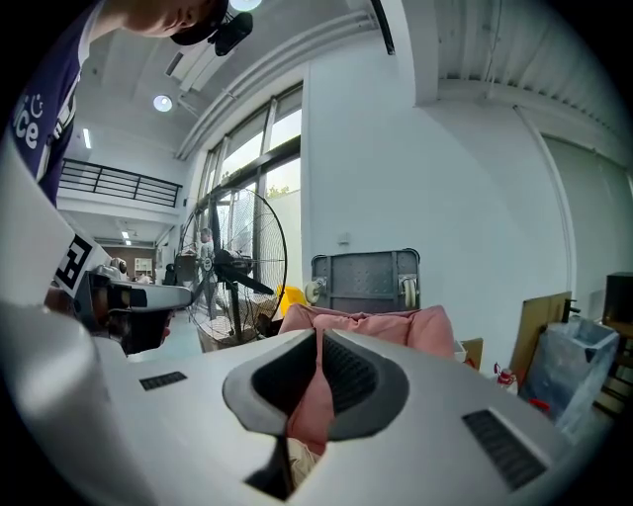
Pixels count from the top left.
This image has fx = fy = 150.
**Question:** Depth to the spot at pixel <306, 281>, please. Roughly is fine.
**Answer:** about 130 cm

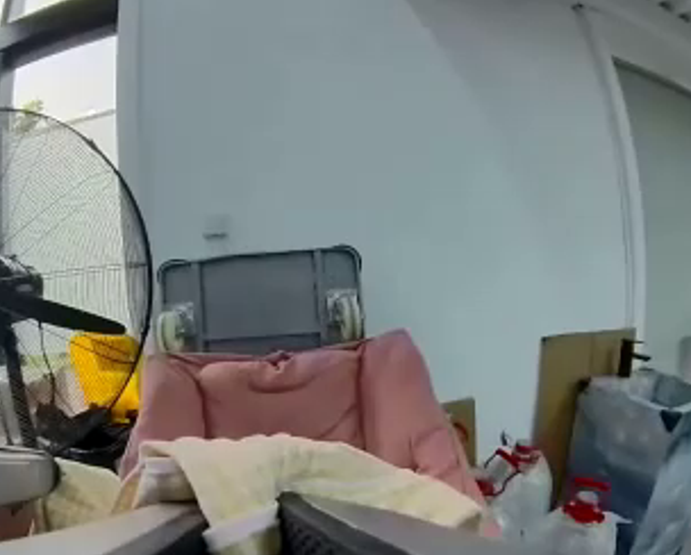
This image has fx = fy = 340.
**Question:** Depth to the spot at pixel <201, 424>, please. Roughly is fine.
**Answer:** about 67 cm

